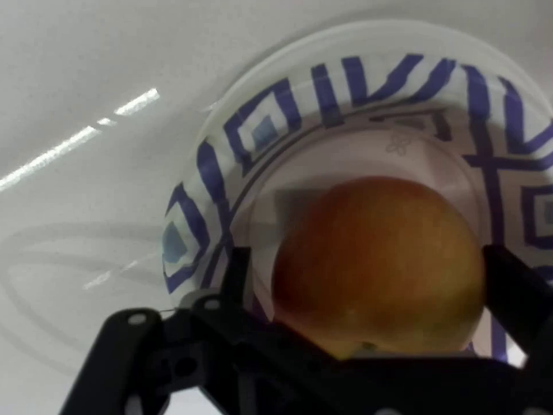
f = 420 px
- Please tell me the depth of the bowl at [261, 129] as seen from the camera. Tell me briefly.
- Somewhere near 127 mm.
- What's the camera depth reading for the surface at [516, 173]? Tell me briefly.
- 151 mm or so.
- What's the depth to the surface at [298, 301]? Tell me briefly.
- It's roughly 144 mm from the lens.
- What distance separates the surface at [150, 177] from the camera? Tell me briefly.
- It's 174 mm away.
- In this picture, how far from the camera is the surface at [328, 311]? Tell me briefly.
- 138 mm or so.
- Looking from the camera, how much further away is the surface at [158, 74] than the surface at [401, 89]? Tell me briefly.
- 35 mm.
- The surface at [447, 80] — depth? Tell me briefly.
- The surface at [447, 80] sits about 122 mm away.
